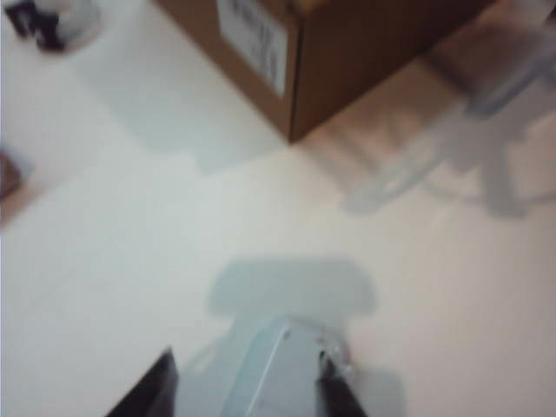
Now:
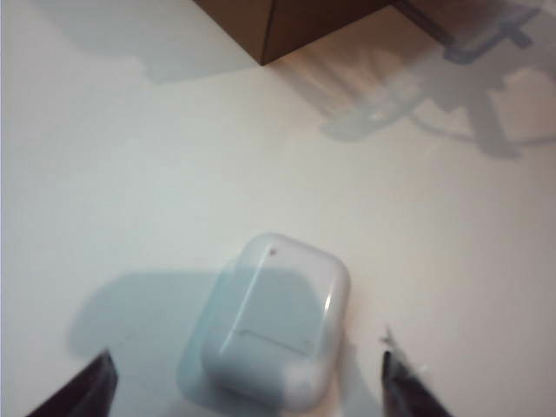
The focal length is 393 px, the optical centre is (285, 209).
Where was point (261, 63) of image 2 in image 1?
[291, 142]
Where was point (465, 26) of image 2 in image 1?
[492, 72]
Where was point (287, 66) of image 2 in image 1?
[312, 142]
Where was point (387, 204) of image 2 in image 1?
[394, 273]
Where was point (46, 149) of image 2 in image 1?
[126, 241]
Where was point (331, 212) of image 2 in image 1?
[344, 283]
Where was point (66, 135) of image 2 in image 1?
[139, 228]
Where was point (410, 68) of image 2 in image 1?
[429, 129]
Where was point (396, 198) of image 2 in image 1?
[403, 267]
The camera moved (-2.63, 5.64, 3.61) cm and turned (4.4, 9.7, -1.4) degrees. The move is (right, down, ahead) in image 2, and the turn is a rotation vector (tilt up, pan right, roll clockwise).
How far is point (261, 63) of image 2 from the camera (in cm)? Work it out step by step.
Same point in image 1: (291, 142)
Lens distortion: small
With the camera's turn undone = (291, 142) rotated by (-4.4, -9.7, 1.4) degrees = (226, 172)
Parallax in y = 172 - 63 = 109 px
Pixels from centre = 172 - 209 = -37 px
Depth = (focal length · move down - pixels from centre · move ahead) / parallax = (393 · 5.64 - (-37) · 3.61) / 109 = (2216.52 - (-133.57)) / 109 = 2350.09 / 109 = 21.6 cm
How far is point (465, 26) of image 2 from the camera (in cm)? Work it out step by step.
Same point in image 1: (492, 72)
Lens distortion: small
With the camera's turn undone = (492, 72) rotated by (-4.4, -9.7, 1.4) degrees = (412, 117)
Parallax in y = 117 - 26 = 91 px
Pixels from centre = 117 - 209 = -92 px
Depth = (focal length · move down - pixels from centre · move ahead) / parallax = (393 · 5.64 - (-92) · 3.61) / 91 = (2216.52 - (-332.12)) / 91 = 2548.64 / 91 = 28.0 cm
